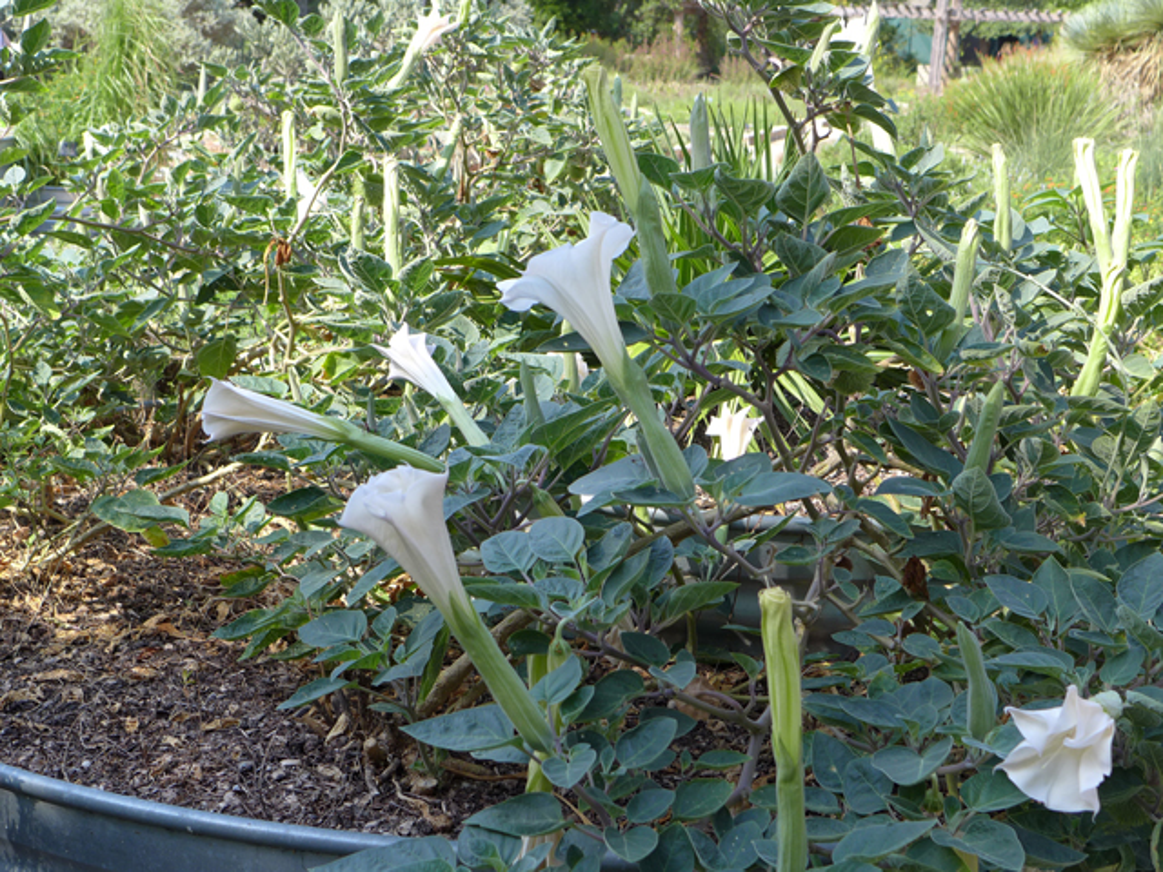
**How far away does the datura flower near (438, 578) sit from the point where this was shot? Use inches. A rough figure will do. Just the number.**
35

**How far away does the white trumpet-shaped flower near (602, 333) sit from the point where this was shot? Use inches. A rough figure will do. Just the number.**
38

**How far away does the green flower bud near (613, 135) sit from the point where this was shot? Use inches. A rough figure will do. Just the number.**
37

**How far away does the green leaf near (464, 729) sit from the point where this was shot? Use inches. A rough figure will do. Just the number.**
37

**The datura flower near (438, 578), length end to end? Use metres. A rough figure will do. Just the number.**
0.19

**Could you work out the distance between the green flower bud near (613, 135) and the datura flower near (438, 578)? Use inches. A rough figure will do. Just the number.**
12

